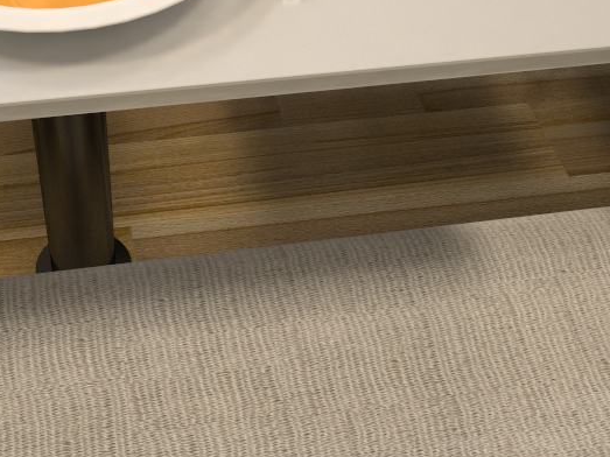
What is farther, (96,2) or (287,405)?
(287,405)

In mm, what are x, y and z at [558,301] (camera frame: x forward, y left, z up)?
(990, -235, -68)

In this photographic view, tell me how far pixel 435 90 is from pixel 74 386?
124 cm

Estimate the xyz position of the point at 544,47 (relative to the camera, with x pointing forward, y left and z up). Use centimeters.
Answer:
(83, -19, 14)

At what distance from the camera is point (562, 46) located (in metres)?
0.83

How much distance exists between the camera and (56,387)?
2.87 feet

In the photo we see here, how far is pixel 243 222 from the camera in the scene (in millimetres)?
1700

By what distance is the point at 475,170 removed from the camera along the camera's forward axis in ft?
6.01

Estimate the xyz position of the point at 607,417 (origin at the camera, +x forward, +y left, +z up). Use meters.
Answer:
(0.94, -0.27, -0.17)

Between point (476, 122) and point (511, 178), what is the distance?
148 millimetres

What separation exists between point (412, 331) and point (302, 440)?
0.15m

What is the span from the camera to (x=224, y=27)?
2.66 feet

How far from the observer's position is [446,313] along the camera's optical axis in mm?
966

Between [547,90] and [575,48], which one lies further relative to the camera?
[547,90]

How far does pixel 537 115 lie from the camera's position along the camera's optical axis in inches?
76.6

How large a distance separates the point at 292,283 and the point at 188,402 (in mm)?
150

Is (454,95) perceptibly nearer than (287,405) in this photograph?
No

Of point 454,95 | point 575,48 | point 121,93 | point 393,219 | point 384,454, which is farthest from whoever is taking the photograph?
point 454,95

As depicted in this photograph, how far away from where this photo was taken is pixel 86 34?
2.59ft

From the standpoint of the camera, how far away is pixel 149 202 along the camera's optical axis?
1.71 m

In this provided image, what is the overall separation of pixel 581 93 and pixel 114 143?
34.8 inches

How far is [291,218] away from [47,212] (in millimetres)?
431

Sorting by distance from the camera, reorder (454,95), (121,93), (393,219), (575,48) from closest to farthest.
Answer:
(121,93), (575,48), (393,219), (454,95)
